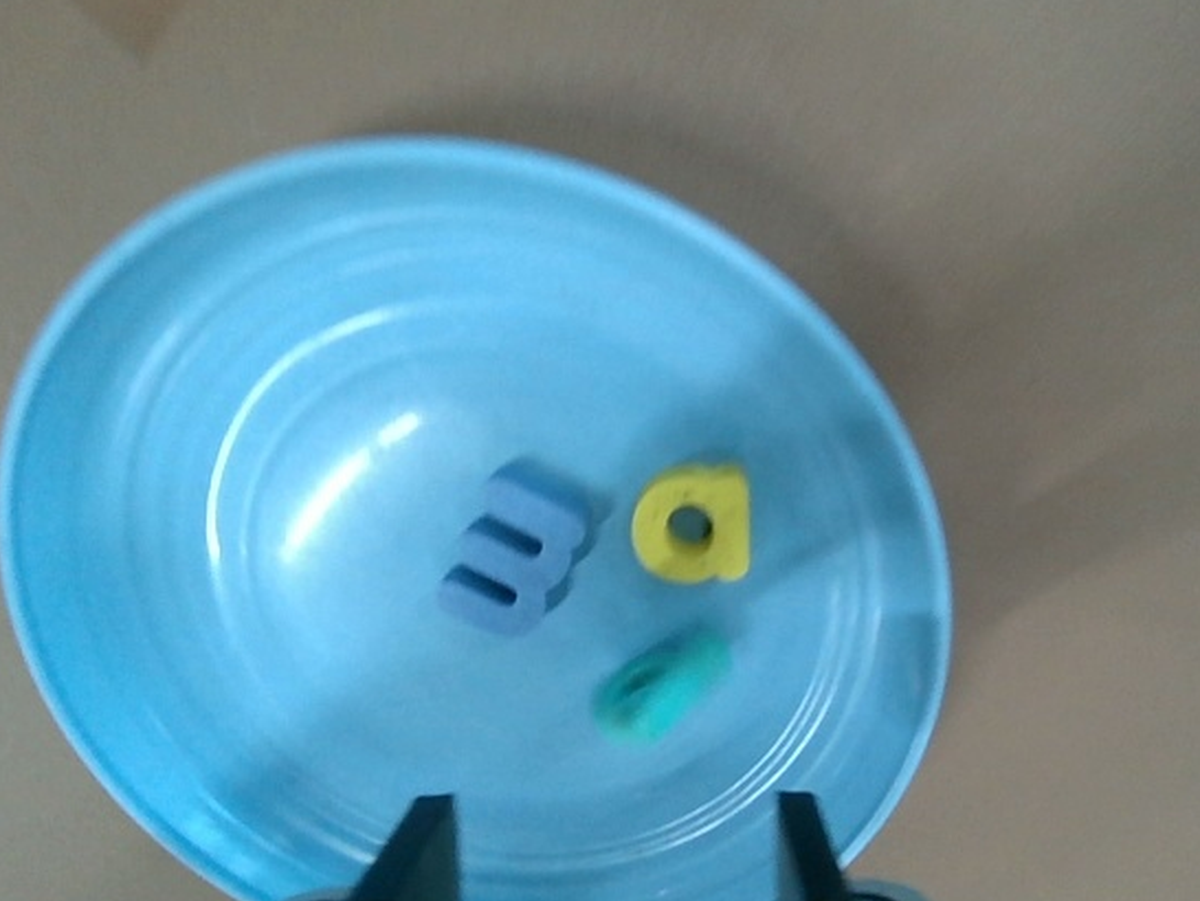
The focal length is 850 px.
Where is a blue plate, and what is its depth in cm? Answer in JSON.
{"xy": [139, 636], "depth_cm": 19.4}
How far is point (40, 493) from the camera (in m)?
0.174
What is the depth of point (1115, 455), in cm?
17.9
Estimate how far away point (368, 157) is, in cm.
14.2
